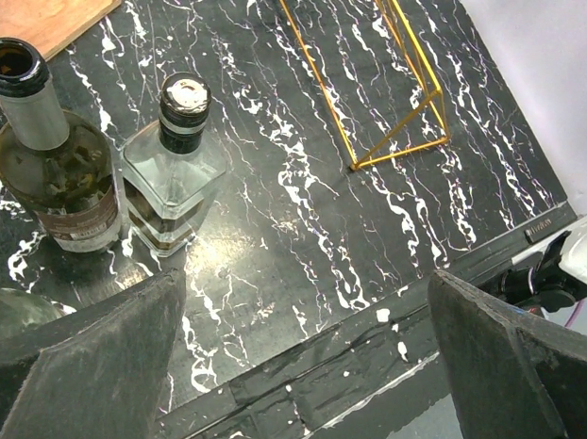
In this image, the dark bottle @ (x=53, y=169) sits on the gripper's left.
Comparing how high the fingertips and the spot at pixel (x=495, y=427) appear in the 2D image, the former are higher.
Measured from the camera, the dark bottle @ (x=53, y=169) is 0.269 meters away.
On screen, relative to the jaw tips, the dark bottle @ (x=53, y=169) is higher.
